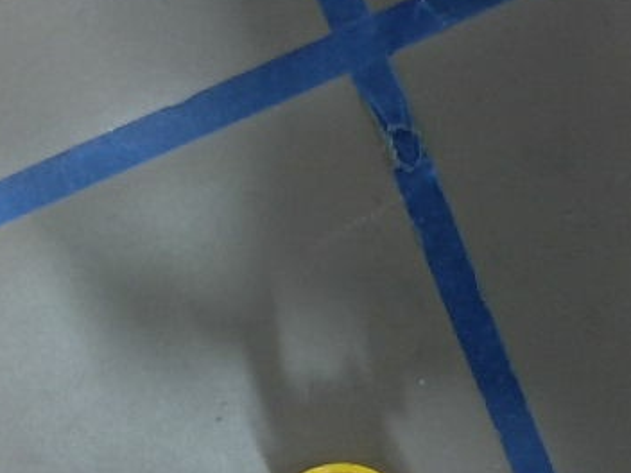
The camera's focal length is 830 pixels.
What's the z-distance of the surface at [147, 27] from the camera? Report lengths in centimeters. 19.8 cm
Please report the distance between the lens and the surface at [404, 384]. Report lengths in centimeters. 21.2 cm
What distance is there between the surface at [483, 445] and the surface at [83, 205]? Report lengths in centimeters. 11.9 cm
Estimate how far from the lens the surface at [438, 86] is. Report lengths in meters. 0.203 m
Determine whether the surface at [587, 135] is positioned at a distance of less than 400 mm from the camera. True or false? true
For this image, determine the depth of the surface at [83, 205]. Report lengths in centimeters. 20.2 cm
